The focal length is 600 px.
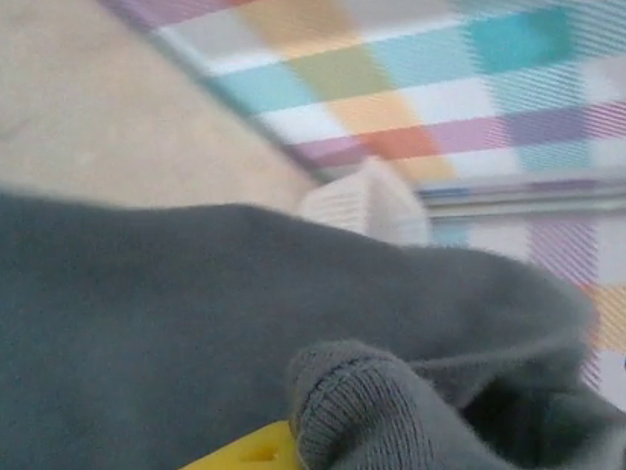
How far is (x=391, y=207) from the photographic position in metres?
0.86

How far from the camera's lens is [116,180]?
0.48 meters

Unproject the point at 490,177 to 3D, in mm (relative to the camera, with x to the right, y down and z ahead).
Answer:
(246, -80, 827)

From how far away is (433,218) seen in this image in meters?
0.93

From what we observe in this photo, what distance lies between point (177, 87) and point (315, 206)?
24.3cm

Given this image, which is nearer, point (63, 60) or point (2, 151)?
point (2, 151)

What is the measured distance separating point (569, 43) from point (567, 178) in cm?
33.6

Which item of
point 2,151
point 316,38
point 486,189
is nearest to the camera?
point 2,151

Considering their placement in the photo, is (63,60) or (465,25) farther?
(465,25)

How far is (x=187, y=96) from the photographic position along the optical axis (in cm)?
57.0

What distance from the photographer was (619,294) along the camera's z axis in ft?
2.61

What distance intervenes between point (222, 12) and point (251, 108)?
0.17m

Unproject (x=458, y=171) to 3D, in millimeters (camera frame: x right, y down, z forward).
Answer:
(199, -88, 818)

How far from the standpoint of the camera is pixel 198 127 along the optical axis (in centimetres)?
58.3

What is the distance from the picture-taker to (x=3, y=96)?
1.303 ft

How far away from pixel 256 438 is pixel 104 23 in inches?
18.61

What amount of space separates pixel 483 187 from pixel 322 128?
0.29m

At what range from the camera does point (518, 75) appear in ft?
1.87

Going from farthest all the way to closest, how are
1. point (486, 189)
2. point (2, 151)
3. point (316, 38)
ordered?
point (486, 189) > point (316, 38) > point (2, 151)

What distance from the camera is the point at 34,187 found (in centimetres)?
41.6

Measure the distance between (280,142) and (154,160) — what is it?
227 millimetres

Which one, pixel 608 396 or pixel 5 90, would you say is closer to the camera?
pixel 5 90

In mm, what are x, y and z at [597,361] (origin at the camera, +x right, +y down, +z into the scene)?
(378, 167, 785)
